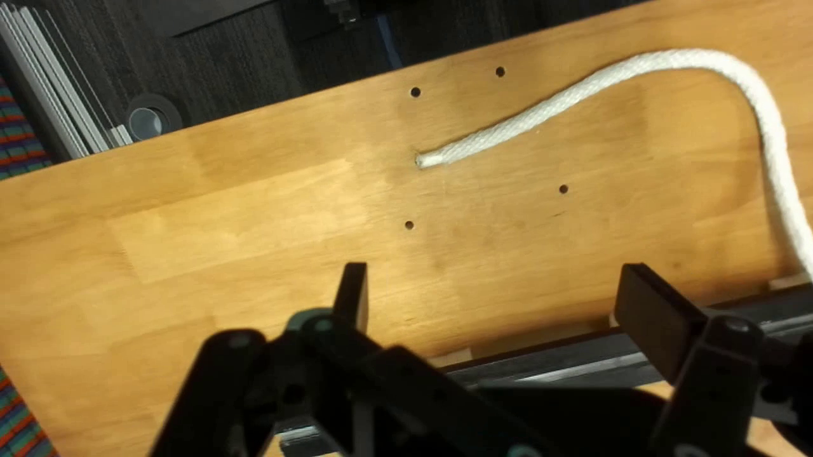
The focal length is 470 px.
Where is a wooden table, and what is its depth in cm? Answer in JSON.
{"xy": [254, 235], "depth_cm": 49.4}
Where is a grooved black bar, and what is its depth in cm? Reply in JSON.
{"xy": [552, 357], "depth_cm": 46.8}
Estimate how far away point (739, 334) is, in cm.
11.2
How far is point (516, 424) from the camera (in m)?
0.07
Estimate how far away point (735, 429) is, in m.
0.07
